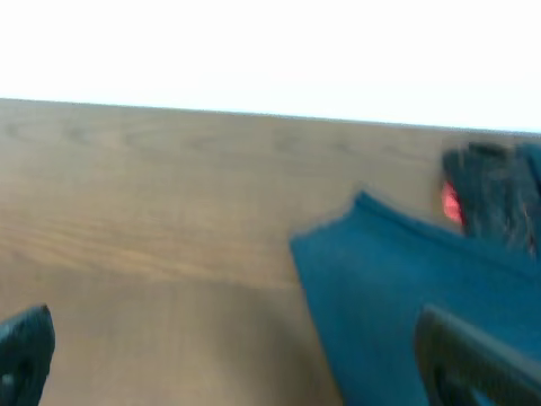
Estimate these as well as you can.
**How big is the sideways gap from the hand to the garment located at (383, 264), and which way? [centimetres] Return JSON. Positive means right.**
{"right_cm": 16.1}

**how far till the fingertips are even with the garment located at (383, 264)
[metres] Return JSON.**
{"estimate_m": 0.255}

